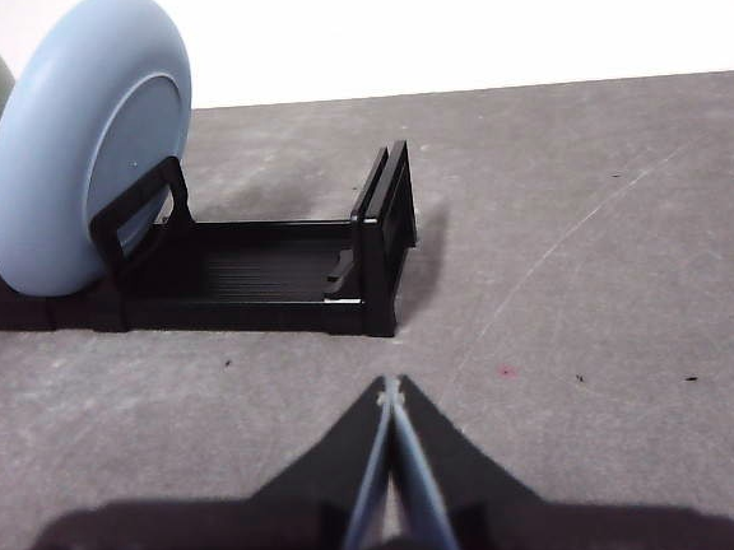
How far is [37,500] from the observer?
0.896ft

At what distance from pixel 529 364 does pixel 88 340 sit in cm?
27.5

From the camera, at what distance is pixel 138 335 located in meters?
0.375

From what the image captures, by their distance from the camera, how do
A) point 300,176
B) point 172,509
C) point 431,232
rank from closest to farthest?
1. point 172,509
2. point 431,232
3. point 300,176

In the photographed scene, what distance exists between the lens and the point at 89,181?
32.3 centimetres

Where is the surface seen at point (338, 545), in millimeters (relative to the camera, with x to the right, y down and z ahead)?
(-3, 32, 68)

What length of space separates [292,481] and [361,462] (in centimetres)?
1.1

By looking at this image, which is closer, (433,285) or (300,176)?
(433,285)

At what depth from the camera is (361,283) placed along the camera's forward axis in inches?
13.00

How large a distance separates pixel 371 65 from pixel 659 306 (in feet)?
1.768

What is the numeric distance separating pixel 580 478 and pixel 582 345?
87 mm

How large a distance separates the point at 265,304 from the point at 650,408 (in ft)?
0.714

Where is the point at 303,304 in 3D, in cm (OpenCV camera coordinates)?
(-3.8, 1.8, 34.6)

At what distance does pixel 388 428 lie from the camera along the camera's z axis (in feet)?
0.355

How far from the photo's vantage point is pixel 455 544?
6.9 centimetres

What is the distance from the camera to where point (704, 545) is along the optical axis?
0.169 ft

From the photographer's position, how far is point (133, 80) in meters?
0.328

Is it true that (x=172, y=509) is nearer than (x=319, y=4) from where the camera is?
Yes

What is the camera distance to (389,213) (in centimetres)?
33.4

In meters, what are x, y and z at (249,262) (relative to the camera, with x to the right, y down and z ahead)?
(-0.086, -0.009, 0.425)

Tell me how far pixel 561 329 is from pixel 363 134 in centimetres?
39.2

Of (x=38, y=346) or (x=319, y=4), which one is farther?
(x=319, y=4)

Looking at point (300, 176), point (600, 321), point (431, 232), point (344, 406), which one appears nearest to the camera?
point (344, 406)
